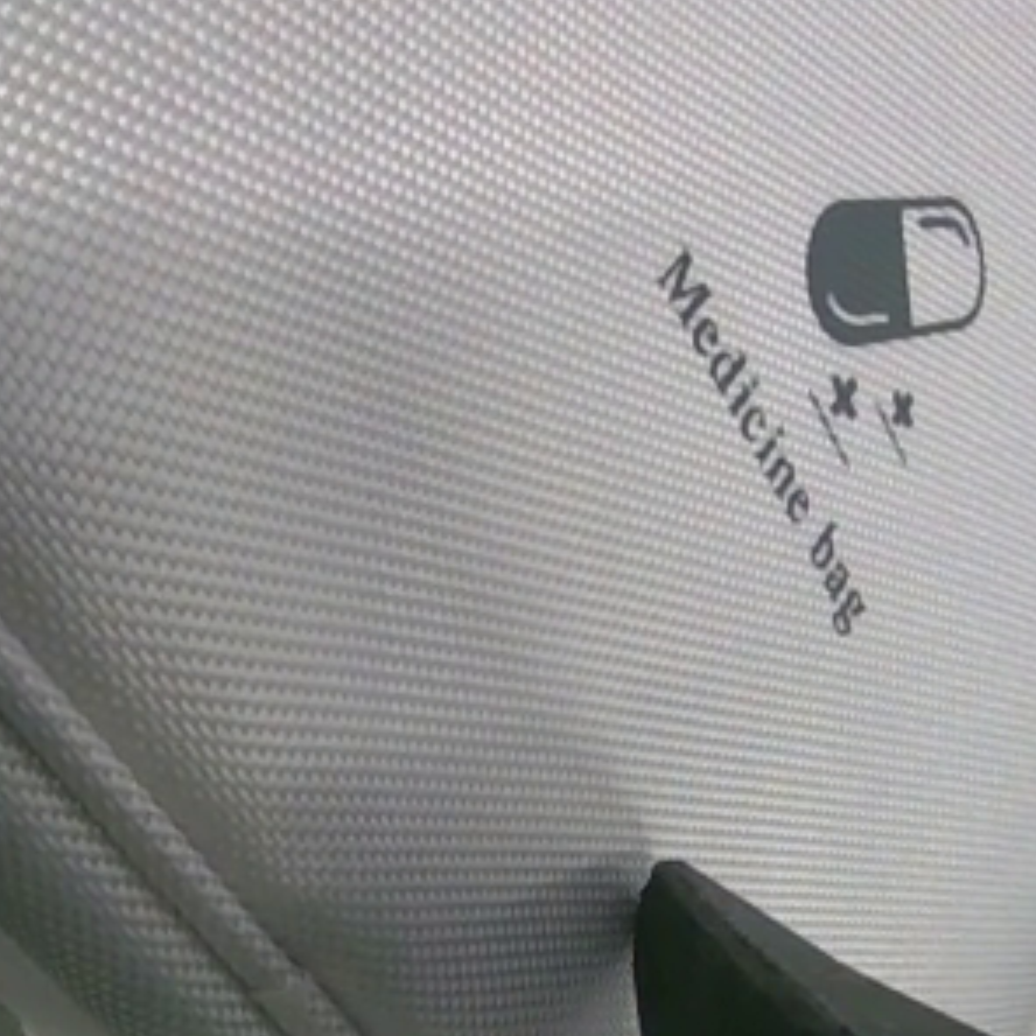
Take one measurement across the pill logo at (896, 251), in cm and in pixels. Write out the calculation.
True size ≈ 1.6 cm
Endpoints: (896, 201), (896, 337)
Apparent size = 337 − 201 = 136 px
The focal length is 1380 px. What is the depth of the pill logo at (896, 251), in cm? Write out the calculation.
Depth = focal length × true size ÷ apparent size = 1380 × 1.6 ÷ 136 = 16.2 cm
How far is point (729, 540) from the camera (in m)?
0.154
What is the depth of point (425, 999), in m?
0.133
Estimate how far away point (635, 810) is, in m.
0.149
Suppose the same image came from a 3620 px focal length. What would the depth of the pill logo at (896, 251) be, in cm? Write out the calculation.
Depth = focal length × true size ÷ apparent size = 3620 × 1.6 ÷ 136 = 42.6 cm
